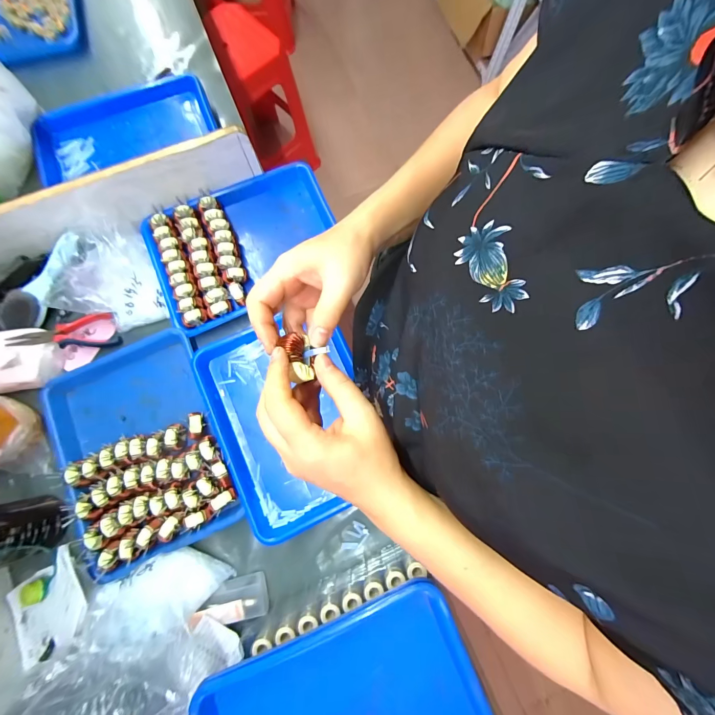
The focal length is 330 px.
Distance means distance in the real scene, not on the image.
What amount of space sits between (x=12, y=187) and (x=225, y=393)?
569 mm

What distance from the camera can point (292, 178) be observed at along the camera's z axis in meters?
0.64

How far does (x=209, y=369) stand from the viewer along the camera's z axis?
563mm

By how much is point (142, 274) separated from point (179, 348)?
0.462ft

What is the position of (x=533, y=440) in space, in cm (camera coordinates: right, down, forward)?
(8.6, 4.1, 16.2)

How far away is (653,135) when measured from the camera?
0.429ft

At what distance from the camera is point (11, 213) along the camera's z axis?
1.672ft

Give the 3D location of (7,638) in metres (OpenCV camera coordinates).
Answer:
(-0.492, 0.394, 0.466)

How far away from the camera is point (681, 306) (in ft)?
0.39

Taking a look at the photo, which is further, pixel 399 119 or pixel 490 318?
pixel 399 119

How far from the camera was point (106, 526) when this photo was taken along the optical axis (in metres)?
0.48

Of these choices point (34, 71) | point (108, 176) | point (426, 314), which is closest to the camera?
point (426, 314)

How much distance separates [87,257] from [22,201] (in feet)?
0.35

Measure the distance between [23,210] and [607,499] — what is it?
30.74 inches

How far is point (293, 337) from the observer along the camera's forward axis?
10.29 inches

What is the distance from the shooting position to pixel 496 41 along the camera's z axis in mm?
1363

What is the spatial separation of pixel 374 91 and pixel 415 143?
0.32 m

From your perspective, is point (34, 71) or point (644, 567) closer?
point (644, 567)

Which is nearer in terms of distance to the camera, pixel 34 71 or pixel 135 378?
pixel 135 378

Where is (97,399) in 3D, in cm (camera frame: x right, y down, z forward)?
(-43.6, 7.0, 55.7)

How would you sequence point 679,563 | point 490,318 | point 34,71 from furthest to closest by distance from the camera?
point 34,71 > point 490,318 > point 679,563

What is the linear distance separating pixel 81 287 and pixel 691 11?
686 millimetres

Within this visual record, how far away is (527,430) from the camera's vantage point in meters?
0.17
